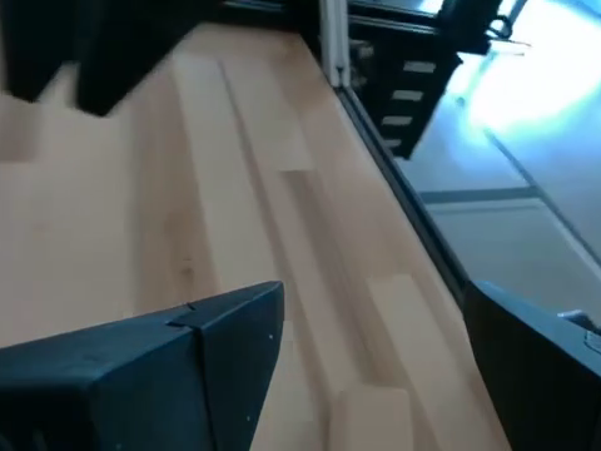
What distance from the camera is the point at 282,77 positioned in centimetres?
39.2

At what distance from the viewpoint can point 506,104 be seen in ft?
8.11

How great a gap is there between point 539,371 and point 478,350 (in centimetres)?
2.4

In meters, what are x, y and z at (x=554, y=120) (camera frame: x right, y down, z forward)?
(1.630, -0.674, 2.463)

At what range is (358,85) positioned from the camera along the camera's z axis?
1.757ft

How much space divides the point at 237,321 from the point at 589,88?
380.2cm

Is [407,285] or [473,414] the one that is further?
[407,285]

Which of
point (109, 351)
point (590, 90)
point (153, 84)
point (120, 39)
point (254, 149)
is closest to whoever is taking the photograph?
point (109, 351)

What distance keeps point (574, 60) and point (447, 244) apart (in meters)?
3.96

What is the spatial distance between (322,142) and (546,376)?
284mm

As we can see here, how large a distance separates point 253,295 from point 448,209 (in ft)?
5.57

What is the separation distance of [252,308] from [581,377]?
0.06m

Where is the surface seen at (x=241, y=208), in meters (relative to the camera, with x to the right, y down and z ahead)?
(-0.037, -0.011, 0.266)

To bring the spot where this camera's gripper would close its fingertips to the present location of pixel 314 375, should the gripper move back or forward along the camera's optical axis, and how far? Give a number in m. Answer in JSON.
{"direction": "forward", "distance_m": 0.092}

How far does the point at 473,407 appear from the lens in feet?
0.67

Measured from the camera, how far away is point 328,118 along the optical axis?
360 millimetres

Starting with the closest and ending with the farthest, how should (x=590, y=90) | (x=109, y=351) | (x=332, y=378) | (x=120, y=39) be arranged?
(x=109, y=351) < (x=120, y=39) < (x=332, y=378) < (x=590, y=90)

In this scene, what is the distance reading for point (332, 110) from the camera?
369 mm

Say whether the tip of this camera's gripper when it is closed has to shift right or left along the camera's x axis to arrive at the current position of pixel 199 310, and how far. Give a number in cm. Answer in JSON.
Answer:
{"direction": "left", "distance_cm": 3.9}

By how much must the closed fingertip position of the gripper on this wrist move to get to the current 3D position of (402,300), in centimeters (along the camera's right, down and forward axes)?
(4.2, 2.5, 13.3)

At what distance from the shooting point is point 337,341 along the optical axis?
0.21m

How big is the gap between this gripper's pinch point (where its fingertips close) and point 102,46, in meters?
0.10

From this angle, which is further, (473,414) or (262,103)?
(262,103)

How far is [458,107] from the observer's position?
7.592ft

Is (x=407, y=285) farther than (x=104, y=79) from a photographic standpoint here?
Yes

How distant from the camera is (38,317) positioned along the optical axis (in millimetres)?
195

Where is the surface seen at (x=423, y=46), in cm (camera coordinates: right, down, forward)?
(16.2, -23.3, 51.8)
